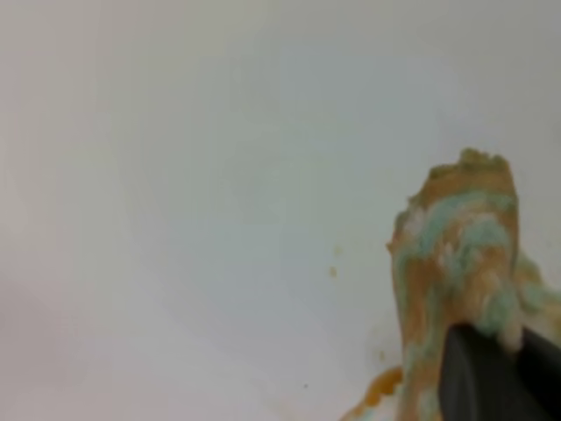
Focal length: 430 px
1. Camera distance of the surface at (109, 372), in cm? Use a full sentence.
In camera coordinates, the surface at (109, 372) has a depth of 23.8 cm.
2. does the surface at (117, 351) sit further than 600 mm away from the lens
no
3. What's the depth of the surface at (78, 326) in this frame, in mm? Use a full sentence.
Measured from the camera, the surface at (78, 326) is 249 mm away.
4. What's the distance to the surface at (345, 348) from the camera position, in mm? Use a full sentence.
The depth of the surface at (345, 348) is 210 mm.
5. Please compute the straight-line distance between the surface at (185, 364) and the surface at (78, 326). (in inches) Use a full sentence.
The vector from the surface at (185, 364) to the surface at (78, 326) has a length of 2.7 in.
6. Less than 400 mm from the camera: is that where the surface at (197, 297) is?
yes
